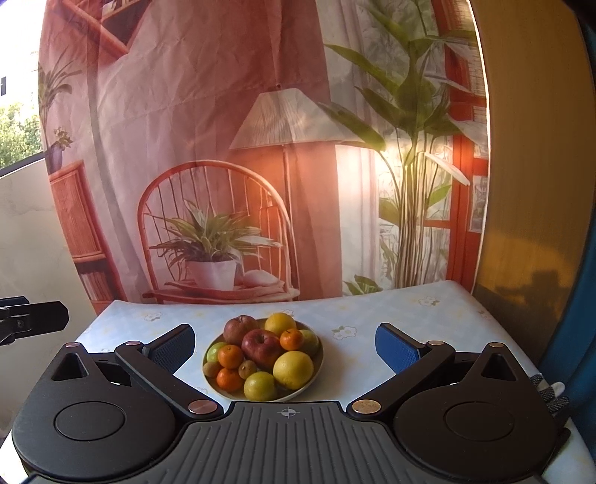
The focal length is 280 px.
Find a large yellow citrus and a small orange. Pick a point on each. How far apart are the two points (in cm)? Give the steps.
Large yellow citrus: at (293, 364), depth ~ 36.1 cm
Small orange: at (291, 340), depth ~ 39.5 cm
Difference across the image ~ 2.5 cm
Depth difference = 39.5 - 36.1 = 3.4 cm
Straight-line distance = sqrt(difference across the image**2 + depth difference**2) = sqrt(2.5**2 + 3.4**2) = 4.2 cm
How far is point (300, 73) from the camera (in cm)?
47.9
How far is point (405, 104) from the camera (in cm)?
49.1
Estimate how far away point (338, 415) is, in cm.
5.3
